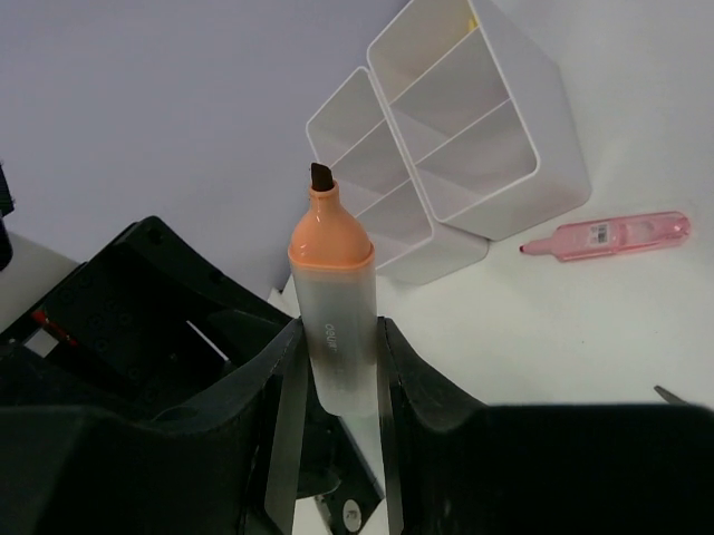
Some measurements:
what is distance of the spot at pixel (571, 340) to the camera
Measure in centimetres. Reply in plain English.
Close to 31.3 cm.

Is it the spot at pixel (231, 197) or the spot at pixel (604, 18) that's closer to the camera? Reply in plain English.
The spot at pixel (604, 18), by the look of it.

Is the spot at pixel (654, 313) in excess of 20 cm from the lens?
yes

I need to know which is nearer the camera, the spot at pixel (518, 263) or the spot at pixel (401, 436). Reply in plain English.
The spot at pixel (401, 436), it seems.

What distance separates the spot at pixel (565, 68) from the camera in centimetres? Reply in plain English.
The depth is 36.3 cm.

The spot at pixel (654, 313) from the spot at pixel (604, 18), distance in centimetres? Reply in plain English.
Roughly 23.7 cm.

